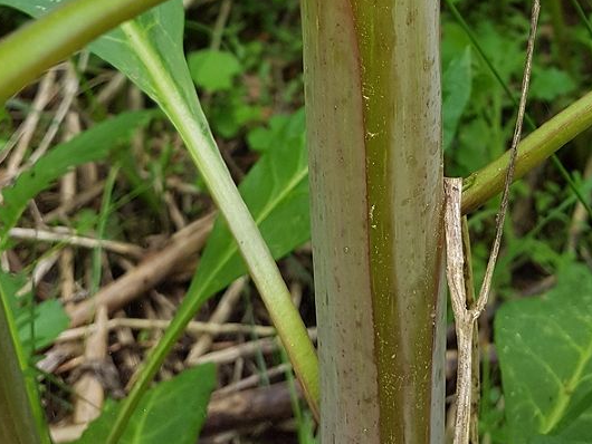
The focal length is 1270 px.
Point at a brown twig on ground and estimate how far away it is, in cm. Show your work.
Pixel: (145, 272)
Edges: (70, 325), (215, 219)
Size in the image = sqrt((215 - 70)**2 + (325 - 219)**2) = 180 px
Real size ~ 6.8 cm
Depth = focal length * real size / size in the image = 1270 * 6.8 / 180 = 48.0 cm
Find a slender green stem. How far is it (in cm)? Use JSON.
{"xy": [580, 11], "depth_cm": 35.0}
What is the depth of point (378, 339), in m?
0.279
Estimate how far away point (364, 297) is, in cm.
27.6
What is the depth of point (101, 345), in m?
0.460
